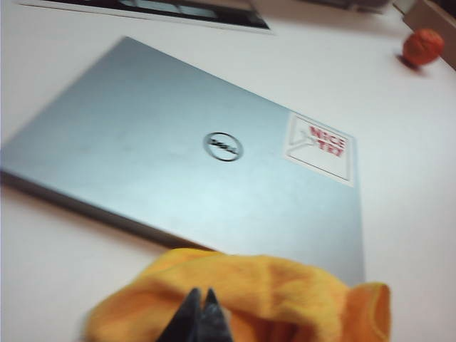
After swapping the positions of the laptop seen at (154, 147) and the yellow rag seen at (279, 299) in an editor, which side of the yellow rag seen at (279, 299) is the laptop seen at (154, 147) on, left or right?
Right
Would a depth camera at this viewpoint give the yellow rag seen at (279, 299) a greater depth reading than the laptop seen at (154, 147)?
No
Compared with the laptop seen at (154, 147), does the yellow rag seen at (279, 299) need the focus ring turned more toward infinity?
No
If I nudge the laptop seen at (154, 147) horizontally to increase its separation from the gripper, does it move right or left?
Left
